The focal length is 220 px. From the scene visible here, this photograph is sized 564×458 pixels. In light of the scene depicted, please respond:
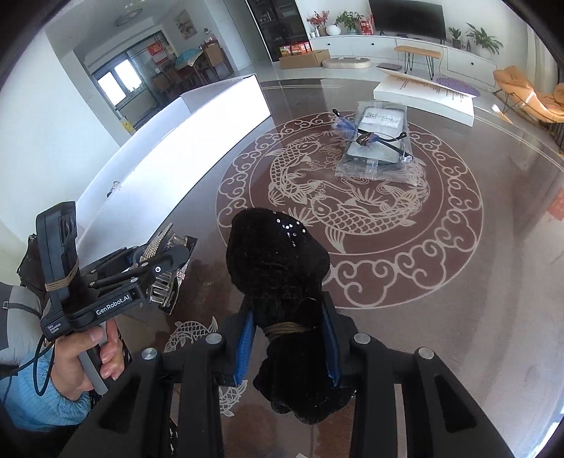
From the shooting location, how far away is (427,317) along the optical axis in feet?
0.490

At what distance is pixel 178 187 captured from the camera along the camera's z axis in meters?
0.313

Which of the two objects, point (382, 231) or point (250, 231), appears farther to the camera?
point (382, 231)

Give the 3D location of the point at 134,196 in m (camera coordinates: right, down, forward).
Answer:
(-0.218, -0.066, 0.254)

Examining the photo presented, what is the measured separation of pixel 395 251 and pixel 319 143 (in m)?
0.207

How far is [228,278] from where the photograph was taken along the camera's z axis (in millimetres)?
229

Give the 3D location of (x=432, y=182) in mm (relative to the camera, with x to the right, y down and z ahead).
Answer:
(180, -72, 213)

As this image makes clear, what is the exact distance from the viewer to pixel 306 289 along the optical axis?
96mm

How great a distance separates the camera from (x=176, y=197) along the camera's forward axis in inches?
12.50

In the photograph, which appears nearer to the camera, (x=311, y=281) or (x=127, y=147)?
(x=311, y=281)

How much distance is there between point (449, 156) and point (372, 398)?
0.323 m

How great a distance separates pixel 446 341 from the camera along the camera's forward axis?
13.2 cm

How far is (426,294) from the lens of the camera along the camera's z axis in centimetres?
15.9

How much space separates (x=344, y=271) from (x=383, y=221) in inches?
2.70

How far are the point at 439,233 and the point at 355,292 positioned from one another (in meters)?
0.109

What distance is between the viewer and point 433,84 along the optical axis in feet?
0.965

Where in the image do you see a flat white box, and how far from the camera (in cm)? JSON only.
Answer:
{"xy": [423, 95], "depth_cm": 28.2}

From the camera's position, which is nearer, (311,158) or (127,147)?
(311,158)
